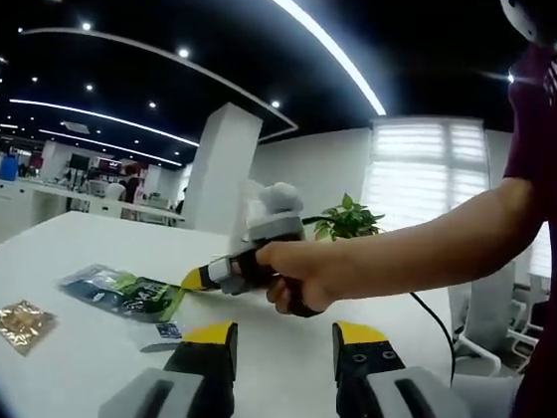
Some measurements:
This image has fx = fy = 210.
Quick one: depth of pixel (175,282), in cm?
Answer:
27.1
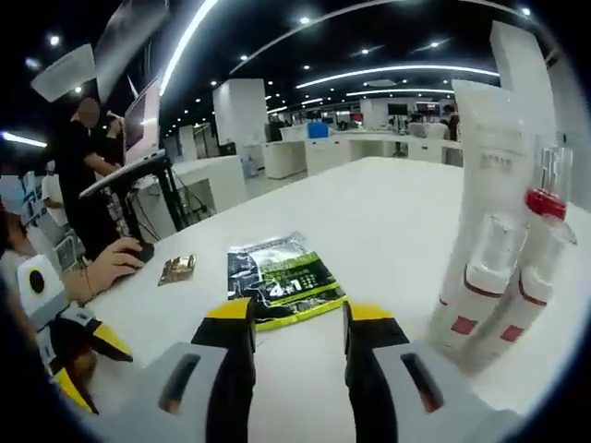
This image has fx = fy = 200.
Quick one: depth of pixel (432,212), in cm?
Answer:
30.4
